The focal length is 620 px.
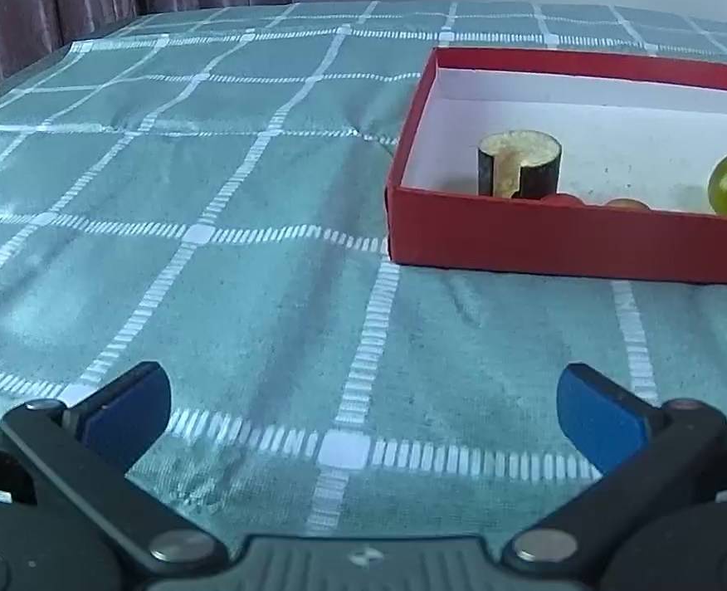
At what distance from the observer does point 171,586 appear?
57 millimetres

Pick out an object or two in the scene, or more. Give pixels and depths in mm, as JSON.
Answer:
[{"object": "red shallow box", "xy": [674, 251], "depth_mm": 212}]

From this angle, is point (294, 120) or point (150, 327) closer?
point (150, 327)

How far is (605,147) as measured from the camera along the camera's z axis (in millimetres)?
313

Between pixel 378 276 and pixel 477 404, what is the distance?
73 millimetres

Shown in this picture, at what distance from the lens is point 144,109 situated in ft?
1.310

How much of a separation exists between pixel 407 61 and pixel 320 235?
0.804ft

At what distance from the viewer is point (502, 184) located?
9.39 inches

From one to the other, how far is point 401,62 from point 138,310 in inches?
11.95

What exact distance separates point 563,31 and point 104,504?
570 mm

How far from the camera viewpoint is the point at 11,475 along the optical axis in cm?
8.5

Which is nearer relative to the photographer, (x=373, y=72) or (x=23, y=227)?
(x=23, y=227)

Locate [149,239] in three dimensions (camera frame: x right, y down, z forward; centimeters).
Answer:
(-9.7, -2.4, 26.8)

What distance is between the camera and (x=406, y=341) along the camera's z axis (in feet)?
0.686

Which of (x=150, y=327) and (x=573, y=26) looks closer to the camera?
(x=150, y=327)

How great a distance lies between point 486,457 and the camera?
0.168 meters

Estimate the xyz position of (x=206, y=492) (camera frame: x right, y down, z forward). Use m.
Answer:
(-0.043, 0.055, 0.161)

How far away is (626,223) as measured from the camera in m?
0.207
